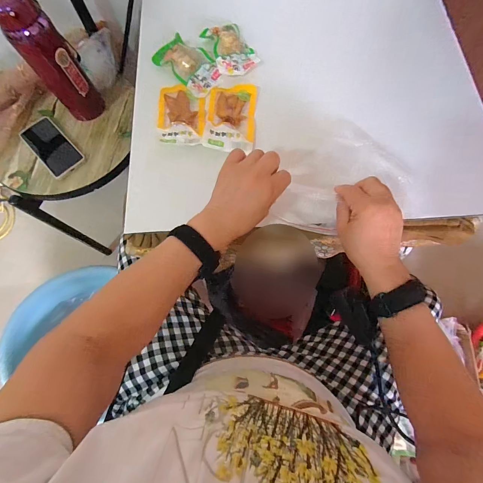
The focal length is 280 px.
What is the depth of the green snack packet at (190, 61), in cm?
49.8
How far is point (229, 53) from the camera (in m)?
0.496
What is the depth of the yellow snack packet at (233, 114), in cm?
46.8
